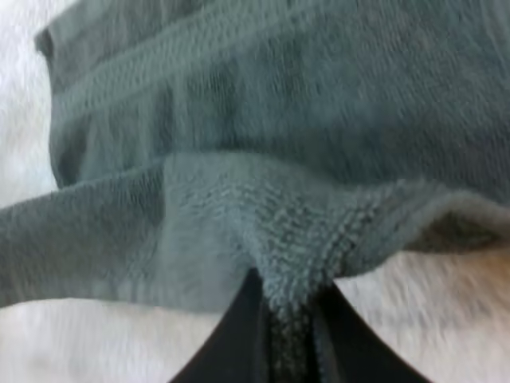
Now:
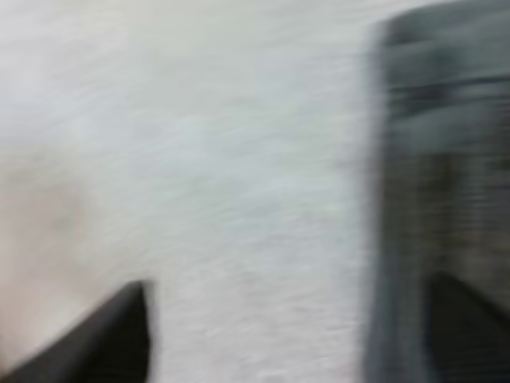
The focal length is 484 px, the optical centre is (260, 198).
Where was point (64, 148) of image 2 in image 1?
out of view
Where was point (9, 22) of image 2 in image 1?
out of view
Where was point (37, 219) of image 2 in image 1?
out of view
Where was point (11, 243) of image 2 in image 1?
out of view
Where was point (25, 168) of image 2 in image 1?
out of view
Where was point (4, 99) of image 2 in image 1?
out of view
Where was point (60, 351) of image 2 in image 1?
on the gripper
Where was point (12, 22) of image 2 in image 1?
out of view
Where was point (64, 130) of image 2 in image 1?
out of view
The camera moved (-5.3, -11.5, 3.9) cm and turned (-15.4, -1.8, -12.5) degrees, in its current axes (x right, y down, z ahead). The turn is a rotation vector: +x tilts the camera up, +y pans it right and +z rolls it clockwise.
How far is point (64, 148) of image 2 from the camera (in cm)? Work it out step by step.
Same point in image 1: out of view, so can't triangulate
Estimated depth ~ 33.5 cm
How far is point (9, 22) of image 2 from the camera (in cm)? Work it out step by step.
Same point in image 1: out of view, so can't triangulate
Estimated depth ~ 35.4 cm
